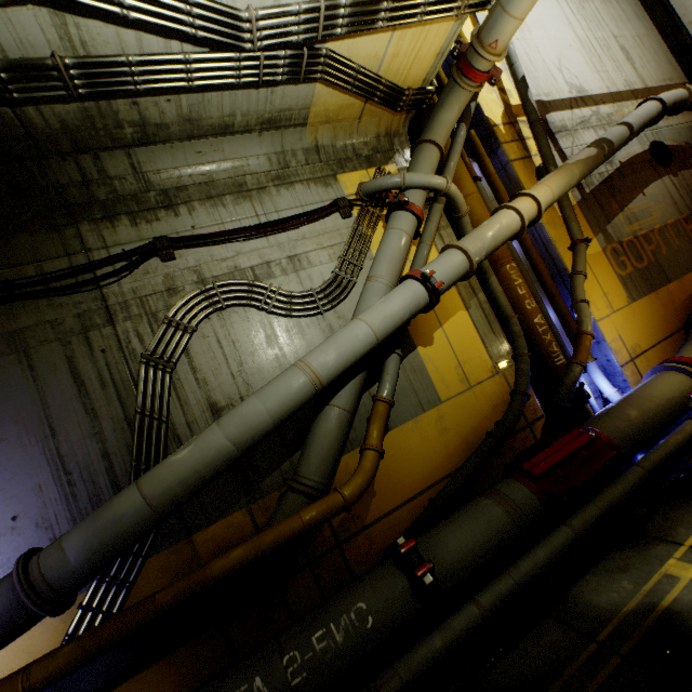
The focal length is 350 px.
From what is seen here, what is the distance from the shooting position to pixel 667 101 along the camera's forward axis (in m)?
8.14

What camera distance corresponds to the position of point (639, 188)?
9.08 metres

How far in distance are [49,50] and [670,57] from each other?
17152mm

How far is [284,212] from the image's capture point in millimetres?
5828

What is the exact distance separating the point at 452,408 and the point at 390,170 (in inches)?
183

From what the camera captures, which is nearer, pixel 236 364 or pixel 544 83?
pixel 236 364

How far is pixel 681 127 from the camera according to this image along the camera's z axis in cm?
1053

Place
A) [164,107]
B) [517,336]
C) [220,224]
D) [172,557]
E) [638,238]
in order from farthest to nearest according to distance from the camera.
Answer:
[638,238], [517,336], [220,224], [164,107], [172,557]

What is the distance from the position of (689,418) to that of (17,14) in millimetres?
9409

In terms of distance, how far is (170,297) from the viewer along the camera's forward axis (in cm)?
495

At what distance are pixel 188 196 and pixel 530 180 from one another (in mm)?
7245

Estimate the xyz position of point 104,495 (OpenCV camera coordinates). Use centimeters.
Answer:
(-292, 181, 418)

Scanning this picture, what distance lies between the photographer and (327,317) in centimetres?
560

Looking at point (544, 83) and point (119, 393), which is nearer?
point (119, 393)

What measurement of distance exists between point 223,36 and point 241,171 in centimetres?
195

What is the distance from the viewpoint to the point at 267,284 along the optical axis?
534 centimetres

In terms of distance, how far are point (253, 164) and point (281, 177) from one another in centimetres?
49

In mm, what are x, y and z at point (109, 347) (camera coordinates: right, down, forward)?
(-3126, 21, 4578)

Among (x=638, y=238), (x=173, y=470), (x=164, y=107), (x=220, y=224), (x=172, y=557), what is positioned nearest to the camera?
(x=173, y=470)

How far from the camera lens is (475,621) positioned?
345 cm

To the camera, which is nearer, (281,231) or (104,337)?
(104,337)

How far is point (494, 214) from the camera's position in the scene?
581 cm

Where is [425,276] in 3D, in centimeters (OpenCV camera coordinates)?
(107, -94, 465)
